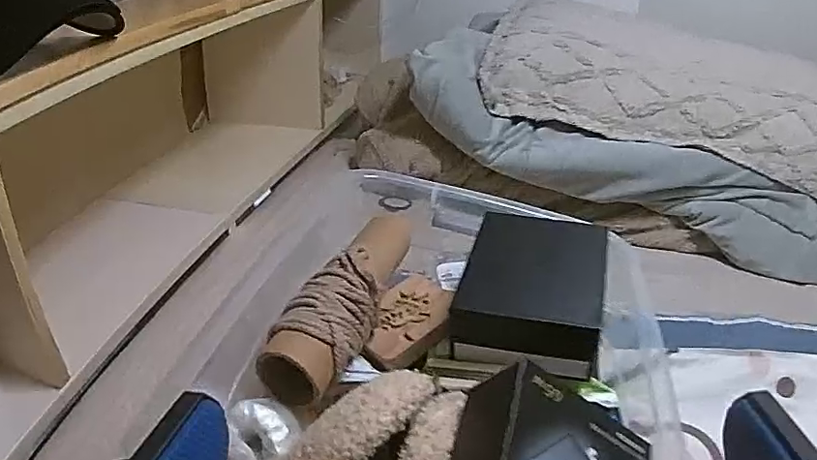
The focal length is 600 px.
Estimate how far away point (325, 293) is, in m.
0.370
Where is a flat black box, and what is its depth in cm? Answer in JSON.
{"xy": [533, 280], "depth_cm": 38.3}
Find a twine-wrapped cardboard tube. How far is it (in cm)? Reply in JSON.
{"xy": [330, 309], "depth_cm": 35.9}
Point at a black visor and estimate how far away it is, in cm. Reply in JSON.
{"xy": [2, 19], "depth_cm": 35.1}
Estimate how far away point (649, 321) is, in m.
0.397
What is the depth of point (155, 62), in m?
0.879
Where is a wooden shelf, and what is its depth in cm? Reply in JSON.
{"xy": [166, 30], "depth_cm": 54.2}
